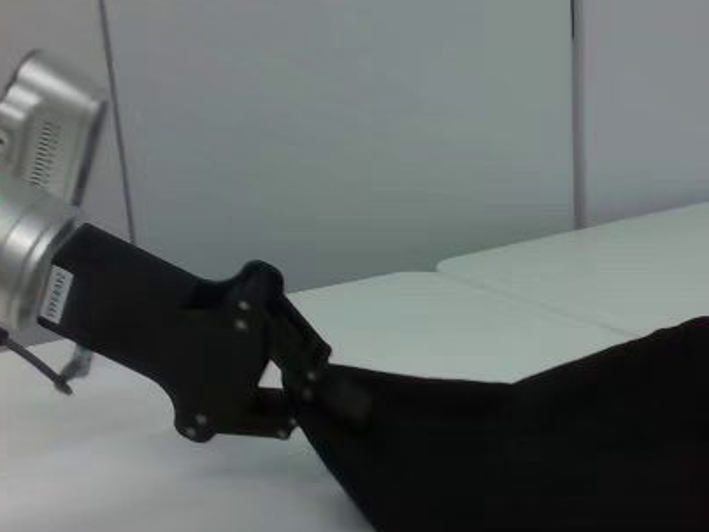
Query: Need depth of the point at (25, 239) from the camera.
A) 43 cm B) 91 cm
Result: A)
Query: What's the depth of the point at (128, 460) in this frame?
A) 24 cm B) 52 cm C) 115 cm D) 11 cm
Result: B)
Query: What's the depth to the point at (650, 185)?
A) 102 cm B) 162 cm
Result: A)
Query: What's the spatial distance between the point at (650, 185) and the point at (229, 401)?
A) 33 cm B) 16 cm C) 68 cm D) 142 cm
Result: C)
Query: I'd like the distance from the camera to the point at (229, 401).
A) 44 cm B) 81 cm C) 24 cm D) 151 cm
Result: A)
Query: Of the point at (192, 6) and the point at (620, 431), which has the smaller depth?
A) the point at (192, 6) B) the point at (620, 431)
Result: B)
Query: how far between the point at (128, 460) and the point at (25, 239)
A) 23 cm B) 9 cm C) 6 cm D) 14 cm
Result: D)
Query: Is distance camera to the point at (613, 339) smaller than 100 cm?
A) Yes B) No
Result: A)
